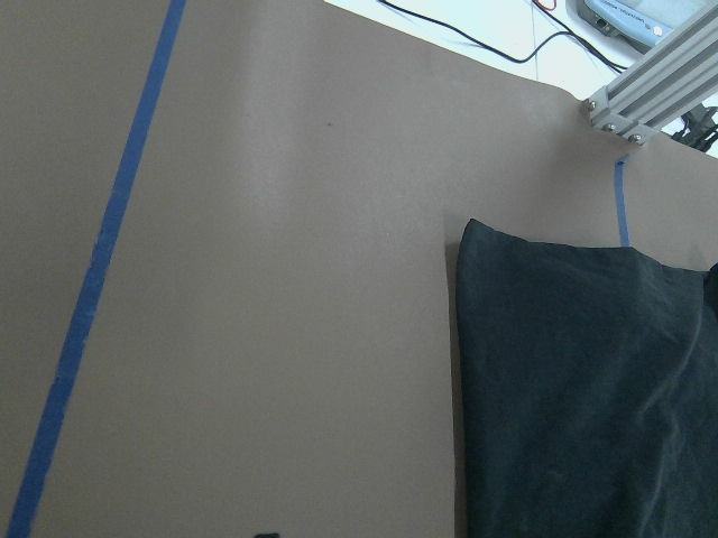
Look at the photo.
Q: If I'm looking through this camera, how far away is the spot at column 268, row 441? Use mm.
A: About 291 mm.
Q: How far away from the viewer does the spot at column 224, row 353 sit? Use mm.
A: About 298 mm.
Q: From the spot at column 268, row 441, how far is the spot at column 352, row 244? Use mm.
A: About 137 mm.
